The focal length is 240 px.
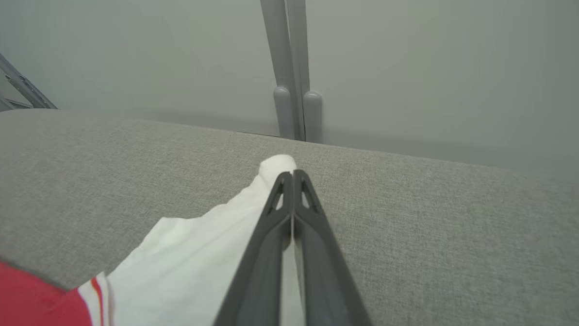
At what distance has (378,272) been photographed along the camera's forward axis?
0.17 meters

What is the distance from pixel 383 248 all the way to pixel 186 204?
6.72 inches

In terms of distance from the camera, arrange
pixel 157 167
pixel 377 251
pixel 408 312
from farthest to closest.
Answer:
pixel 157 167 → pixel 377 251 → pixel 408 312

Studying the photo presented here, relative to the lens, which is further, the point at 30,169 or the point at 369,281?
the point at 30,169

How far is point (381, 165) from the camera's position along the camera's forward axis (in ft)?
0.77

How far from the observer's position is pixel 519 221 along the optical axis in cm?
19.3

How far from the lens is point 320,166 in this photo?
0.24 meters

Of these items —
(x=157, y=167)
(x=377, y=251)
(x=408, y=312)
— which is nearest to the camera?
(x=408, y=312)

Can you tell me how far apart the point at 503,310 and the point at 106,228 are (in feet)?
1.00

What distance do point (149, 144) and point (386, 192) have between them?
26.1 cm

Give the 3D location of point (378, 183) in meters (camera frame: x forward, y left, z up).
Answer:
(0.225, -0.083, -0.019)

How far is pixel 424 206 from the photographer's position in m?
0.21

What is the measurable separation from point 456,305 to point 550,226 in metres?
0.11

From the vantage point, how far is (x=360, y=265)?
0.17 metres

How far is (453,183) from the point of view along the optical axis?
21.9cm

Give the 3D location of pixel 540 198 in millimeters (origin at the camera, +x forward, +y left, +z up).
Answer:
(206, -219, -31)

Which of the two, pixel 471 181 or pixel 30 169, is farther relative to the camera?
pixel 30 169

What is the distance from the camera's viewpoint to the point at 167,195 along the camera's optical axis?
0.735ft

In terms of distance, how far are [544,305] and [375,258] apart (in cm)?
11.1

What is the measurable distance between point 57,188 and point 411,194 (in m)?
0.35

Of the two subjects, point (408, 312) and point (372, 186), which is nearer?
point (408, 312)

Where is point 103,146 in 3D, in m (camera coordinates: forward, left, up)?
(0.279, 0.225, 0.020)

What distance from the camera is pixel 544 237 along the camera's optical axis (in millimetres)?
183
